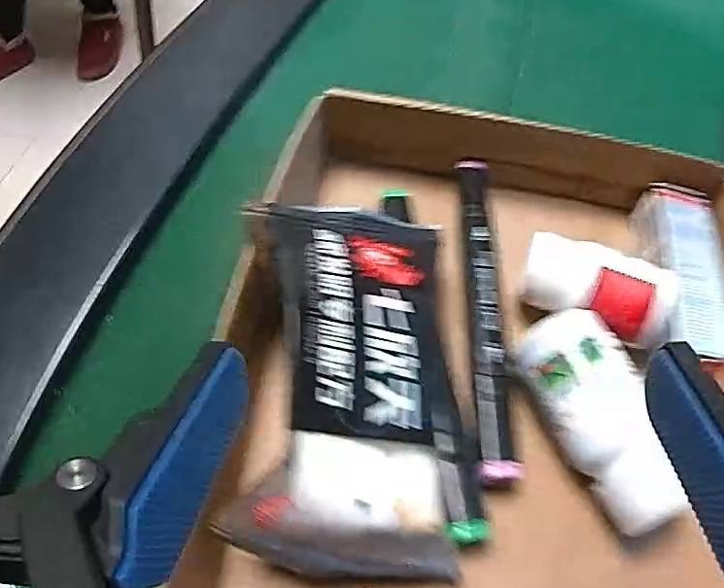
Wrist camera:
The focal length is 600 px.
Camera-to-pixel (54,365) range?
[A] 9.7 cm
[B] 20.3 cm
[C] 6.8 cm
[D] 14.1 cm
B
Please tell me whether pixel (654,224) or pixel (495,78) is farther from the camera.
[A] pixel (654,224)
[B] pixel (495,78)
B
Distance from camera: which is greater, pixel (708,470) or pixel (300,355)?
[A] pixel (708,470)
[B] pixel (300,355)
B
Depth to pixel (349,542), please.
[A] 31.5 cm
[B] 16.0 cm
B
